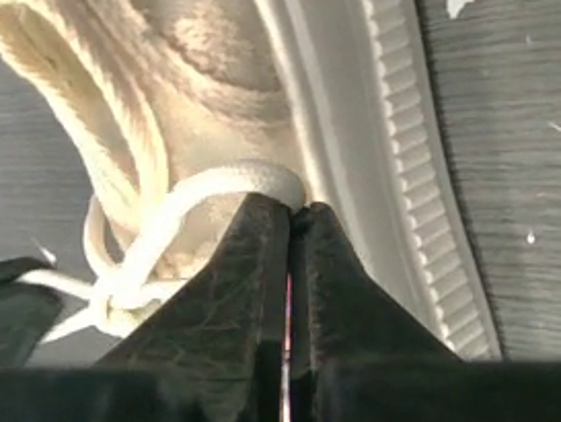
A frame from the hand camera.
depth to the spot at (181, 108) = 19.2 cm
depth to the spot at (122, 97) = 18.9 cm
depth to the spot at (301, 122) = 19.7 cm
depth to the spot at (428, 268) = 22.6 cm
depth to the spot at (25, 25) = 19.5 cm
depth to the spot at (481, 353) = 24.4 cm
